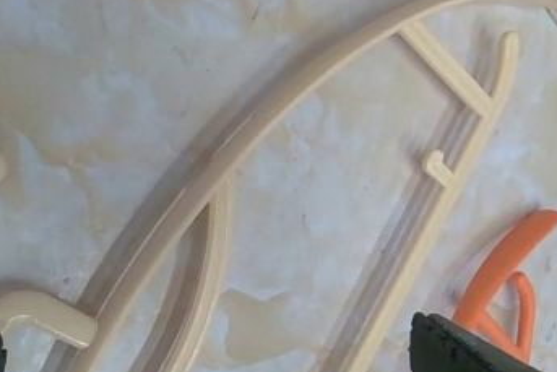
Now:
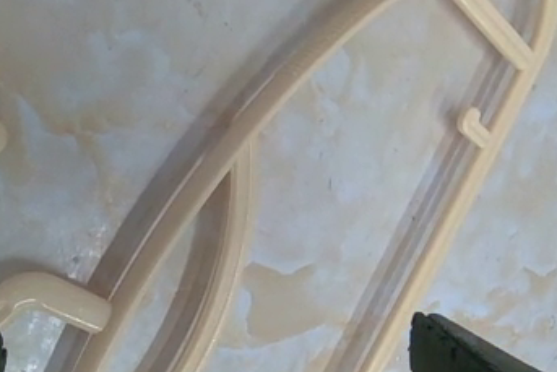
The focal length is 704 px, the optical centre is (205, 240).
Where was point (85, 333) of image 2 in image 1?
[73, 349]
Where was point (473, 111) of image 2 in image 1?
[437, 153]
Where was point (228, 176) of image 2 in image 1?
[207, 206]
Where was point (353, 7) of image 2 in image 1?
[324, 57]
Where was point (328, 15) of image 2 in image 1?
[302, 64]
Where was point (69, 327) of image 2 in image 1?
[58, 342]
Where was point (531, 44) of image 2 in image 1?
[491, 93]
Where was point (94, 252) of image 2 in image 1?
[83, 274]
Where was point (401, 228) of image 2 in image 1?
[371, 260]
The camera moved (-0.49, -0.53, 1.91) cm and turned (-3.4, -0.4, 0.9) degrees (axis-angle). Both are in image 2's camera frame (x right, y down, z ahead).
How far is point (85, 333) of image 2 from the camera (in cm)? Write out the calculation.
Match in image 1: (73, 349)
Lens distortion: small
With the camera's turn undone = (73, 349) rotated by (3.4, 0.4, -0.9) degrees = (80, 308)
Parallax in y = 308 - 333 = -25 px
Pixels from centre = 308 - 240 = 68 px
Depth = (focal length * move down - pixels from centre * move ahead) / parallax = (704 * (-0.53) - 68 * 1.91) / (-25) = (-373.12 - 129.88) / (-25) = -503 / (-25) = 20.1 cm
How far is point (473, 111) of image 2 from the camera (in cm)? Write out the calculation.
Match in image 1: (437, 153)
Lens distortion: small
With the camera's turn undone = (437, 153) rotated by (3.4, 0.4, -0.9) degrees = (443, 106)
Parallax in x = 443 - 473 = -30 px
Pixels from centre = 443 - 205 = 238 px
Depth = (focal length * move right - pixels from centre * move ahead) / parallax = (704 * (-0.49) - 238 * 1.91) / (-30) = (-344.96 - 454.58) / (-30) = -799.54 / (-30) = 26.7 cm
